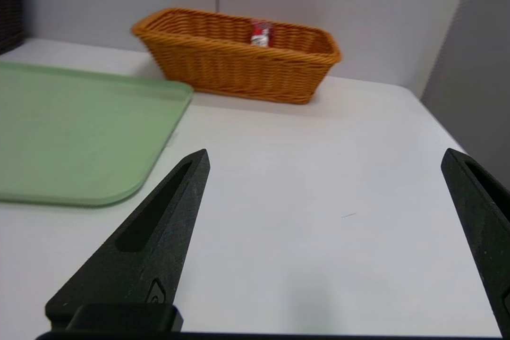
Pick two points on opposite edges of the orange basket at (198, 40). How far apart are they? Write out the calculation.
Physical span ≈ 25.3 cm
Edges: (143, 42), (328, 69)
Span in pixels = √((328 − 143)² + (69 − 42)²) = 187 px
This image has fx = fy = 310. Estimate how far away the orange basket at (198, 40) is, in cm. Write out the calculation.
Distance = focal length × physical span / span in pixels = 310 × 25.3 / 187 = 41.9 cm
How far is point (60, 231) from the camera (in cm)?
23.6
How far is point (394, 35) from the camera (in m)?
0.590
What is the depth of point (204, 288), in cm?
21.5
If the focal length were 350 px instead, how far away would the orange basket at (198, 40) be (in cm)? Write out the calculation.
Distance = focal length × physical span / span in pixels = 350 × 25.3 / 187 = 47.4 cm
